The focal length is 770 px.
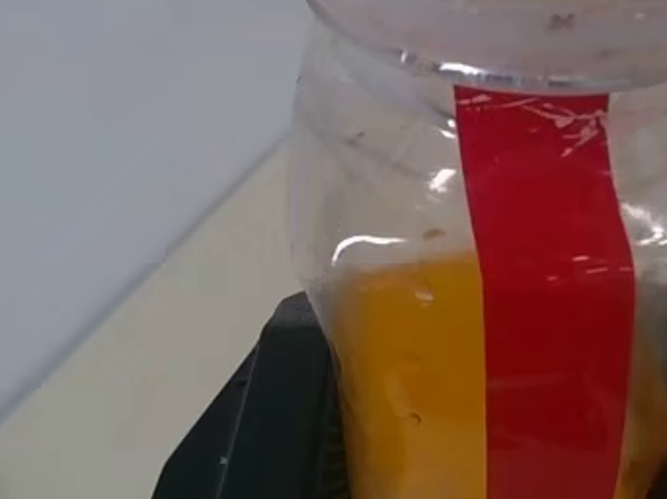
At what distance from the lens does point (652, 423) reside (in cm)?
6.3

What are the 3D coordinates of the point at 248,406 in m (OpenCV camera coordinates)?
(-0.007, 0.014, 0.070)

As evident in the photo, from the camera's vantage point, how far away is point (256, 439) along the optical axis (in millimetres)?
66

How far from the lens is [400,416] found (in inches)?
2.60

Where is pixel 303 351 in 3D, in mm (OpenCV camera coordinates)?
(-3, 10, 73)

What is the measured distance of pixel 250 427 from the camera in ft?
0.222

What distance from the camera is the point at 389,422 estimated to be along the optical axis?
0.067 metres

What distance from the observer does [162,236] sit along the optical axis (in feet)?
1.692

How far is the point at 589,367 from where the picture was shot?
61 mm

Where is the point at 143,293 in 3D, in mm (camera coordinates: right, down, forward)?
(-119, 28, 510)

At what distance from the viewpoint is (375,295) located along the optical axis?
0.222 feet

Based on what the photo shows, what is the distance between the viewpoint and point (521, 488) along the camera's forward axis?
0.066 meters

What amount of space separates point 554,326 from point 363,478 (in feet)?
0.081
